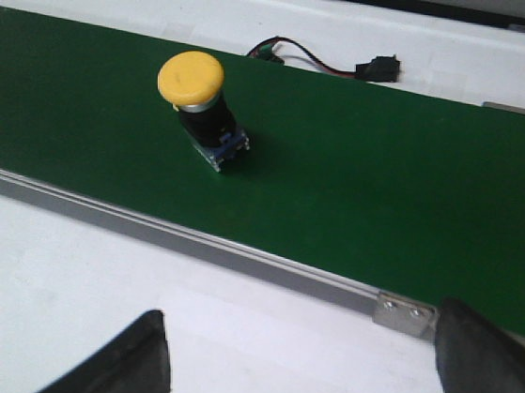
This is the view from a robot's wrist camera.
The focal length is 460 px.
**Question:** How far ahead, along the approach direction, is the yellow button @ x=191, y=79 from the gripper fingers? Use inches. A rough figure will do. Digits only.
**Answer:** 6

